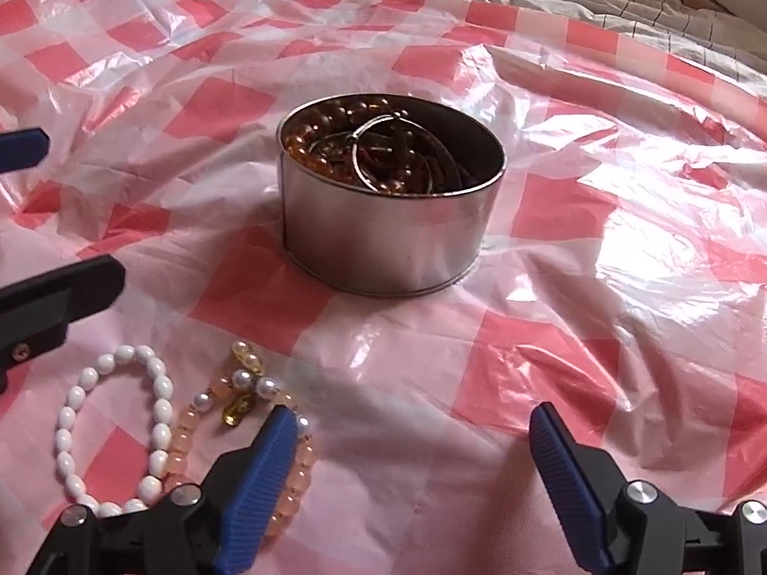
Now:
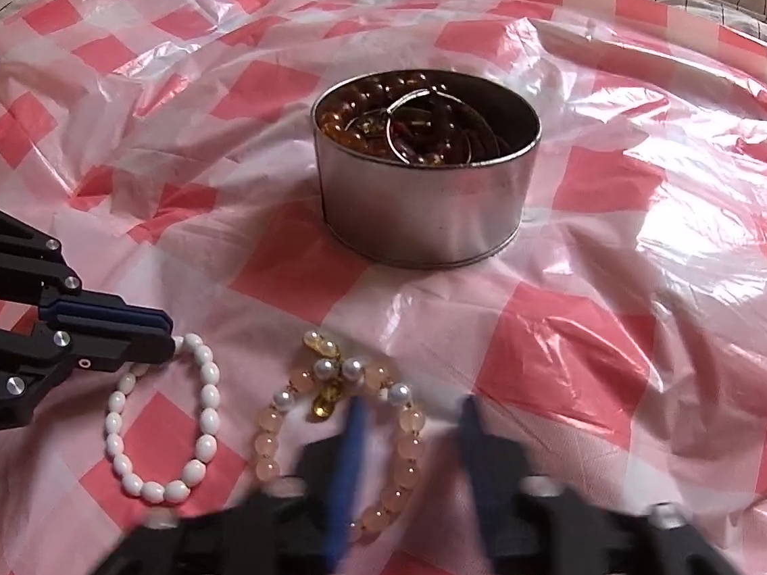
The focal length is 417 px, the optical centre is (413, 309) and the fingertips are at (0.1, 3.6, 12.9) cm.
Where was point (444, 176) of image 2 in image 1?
[411, 205]
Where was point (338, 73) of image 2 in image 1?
[297, 95]
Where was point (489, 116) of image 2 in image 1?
[450, 144]
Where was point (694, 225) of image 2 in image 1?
[649, 250]
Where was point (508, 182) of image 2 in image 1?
[475, 211]
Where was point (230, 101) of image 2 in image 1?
[184, 118]
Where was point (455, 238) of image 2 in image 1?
[420, 266]
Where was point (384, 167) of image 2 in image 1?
[352, 194]
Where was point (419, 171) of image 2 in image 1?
[387, 199]
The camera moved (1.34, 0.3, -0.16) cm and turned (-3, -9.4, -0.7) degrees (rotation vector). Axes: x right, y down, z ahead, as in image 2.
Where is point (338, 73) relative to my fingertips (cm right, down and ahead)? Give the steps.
Match in image 1: (297, 95)
Lens distortion: too large to triangulate
Depth ≈ 23.9 cm
Right of the camera ≈ -4.9 cm
Down from the camera ≈ -15.4 cm
From the fingertips = (right, down, depth) − fingertips = (-4.9, -15.4, 23.9) − (0.1, 3.6, 12.9) = (-5.0, -19.0, 11.0) cm
Between the fingers? no
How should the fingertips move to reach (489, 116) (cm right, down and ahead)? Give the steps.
Match in image 1: (450, 144)
Lens distortion: too large to triangulate
Depth ≈ 19.1 cm
Right of the camera ≈ 3.8 cm
Down from the camera ≈ -9.7 cm
From the fingertips = (right, down, depth) − fingertips = (3.8, -9.7, 19.1) − (0.1, 3.6, 12.9) = (3.7, -13.3, 6.2) cm
Between the fingers? no
